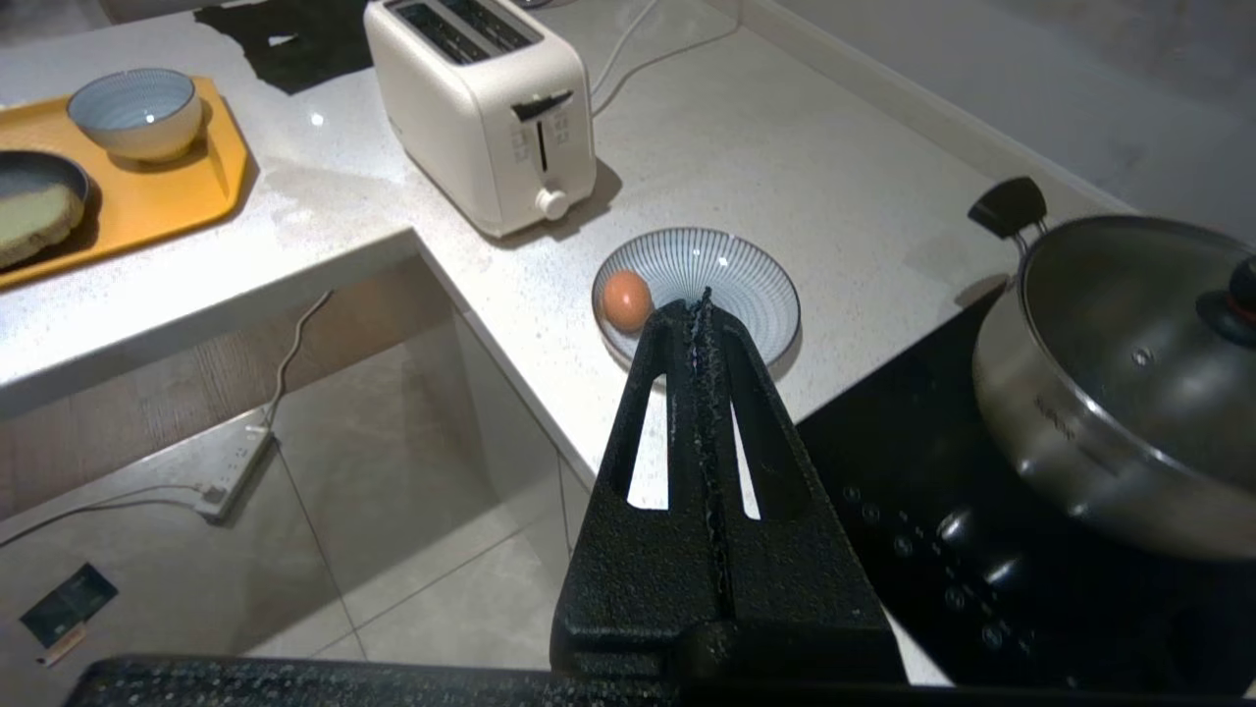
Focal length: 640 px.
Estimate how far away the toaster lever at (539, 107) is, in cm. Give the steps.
Physical size ≈ 4.4 cm
Edge pixels: (516, 114), (566, 100)
Apparent size = √((566 - 516)² + (114 - 100)²) = 52 px
Distance = focal length × physical size / apparent size = 640 × 4.4 / 52 = 54.2 cm
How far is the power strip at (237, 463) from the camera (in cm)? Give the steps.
Physical size ≈ 22.0 cm
Edge pixels: (209, 522), (257, 425)
Apparent size = √((257 - 209)² + (522 - 425)²) = 108 px
Distance = focal length × physical size / apparent size = 640 × 22.0 / 108 = 130.4 cm
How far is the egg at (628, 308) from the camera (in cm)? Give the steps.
Physical size ≈ 5.2 cm
Edge pixels: (628, 270), (628, 331)
Apparent size = 331 - 270 = 61 px
Distance = focal length × physical size / apparent size = 640 × 5.2 / 61 = 54.6 cm
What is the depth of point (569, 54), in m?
0.535
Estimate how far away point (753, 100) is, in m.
0.808
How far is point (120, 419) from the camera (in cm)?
141.5
